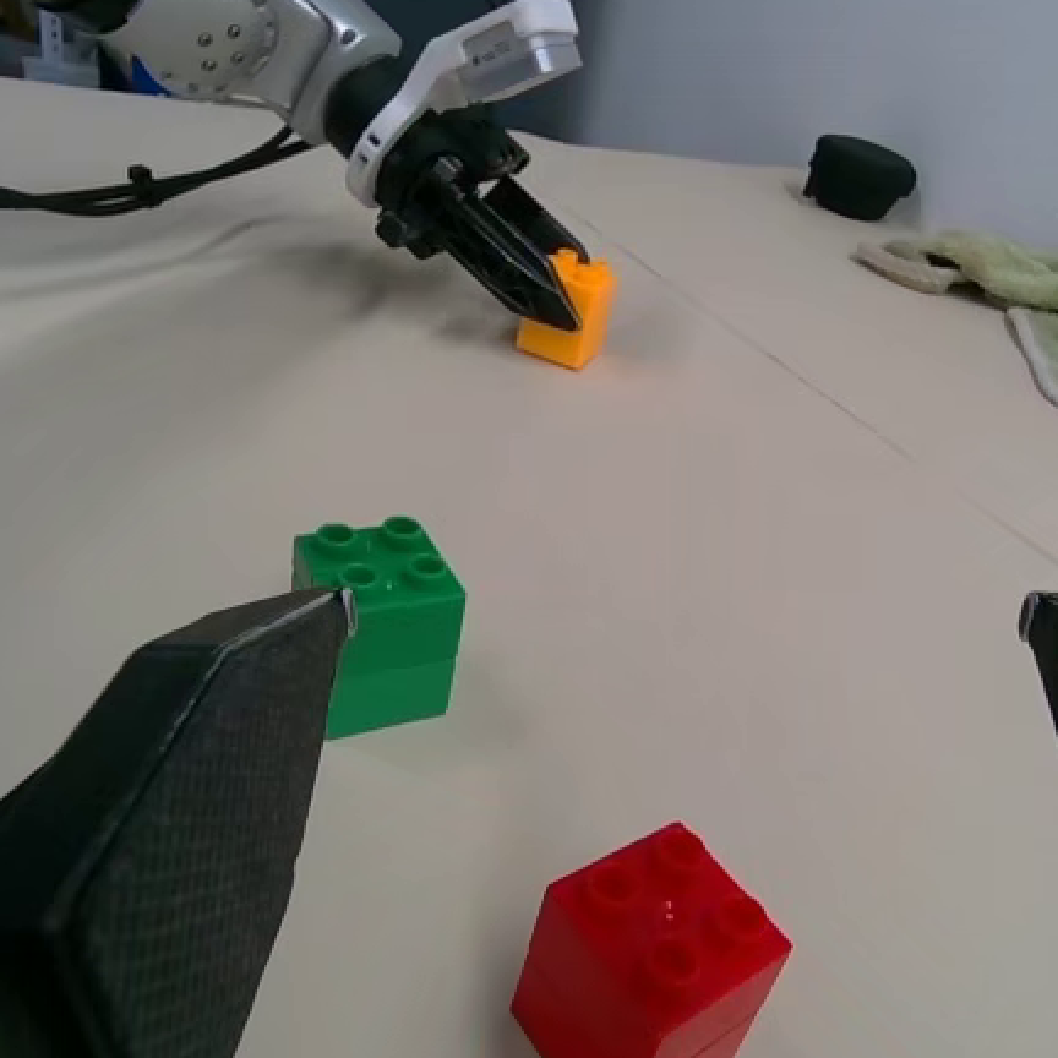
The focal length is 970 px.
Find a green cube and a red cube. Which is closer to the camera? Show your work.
Green cube: at (410, 601), depth: about 20.9 cm
Red cube: at (655, 961), depth: about 14.7 cm
Comparison: 14.7 < 20.9
Closer: red cube
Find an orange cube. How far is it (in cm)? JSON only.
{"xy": [589, 282], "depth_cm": 40.9}
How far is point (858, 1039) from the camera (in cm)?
18.5
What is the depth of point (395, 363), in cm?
38.8
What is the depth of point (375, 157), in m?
0.38
